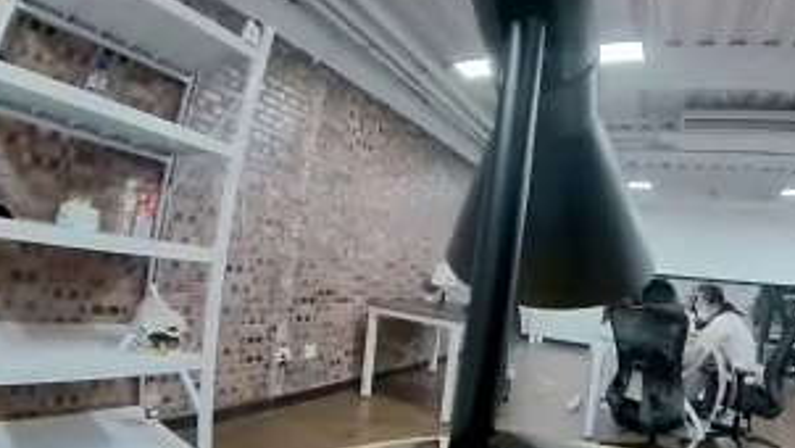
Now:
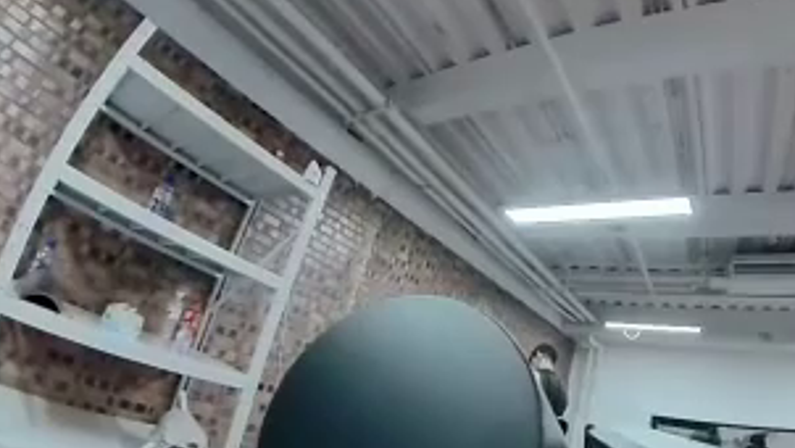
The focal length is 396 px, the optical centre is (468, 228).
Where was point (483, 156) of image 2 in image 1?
[426, 8]
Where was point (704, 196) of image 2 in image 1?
[656, 47]
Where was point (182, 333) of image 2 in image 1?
[141, 219]
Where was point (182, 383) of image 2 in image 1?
[150, 273]
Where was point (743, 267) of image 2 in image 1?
[693, 122]
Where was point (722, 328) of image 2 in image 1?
[671, 185]
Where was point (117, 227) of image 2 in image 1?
[55, 128]
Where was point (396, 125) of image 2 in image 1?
out of view
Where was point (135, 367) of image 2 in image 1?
[100, 264]
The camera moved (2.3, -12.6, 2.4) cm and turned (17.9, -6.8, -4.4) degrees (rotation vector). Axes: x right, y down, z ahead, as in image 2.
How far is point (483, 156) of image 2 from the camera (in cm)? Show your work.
Same point in image 1: (426, 8)
Lens distortion: too large to triangulate
Depth ~ 316.0 cm
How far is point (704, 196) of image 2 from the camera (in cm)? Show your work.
Same point in image 1: (656, 47)
Lens distortion: too large to triangulate
Depth ~ 284.3 cm
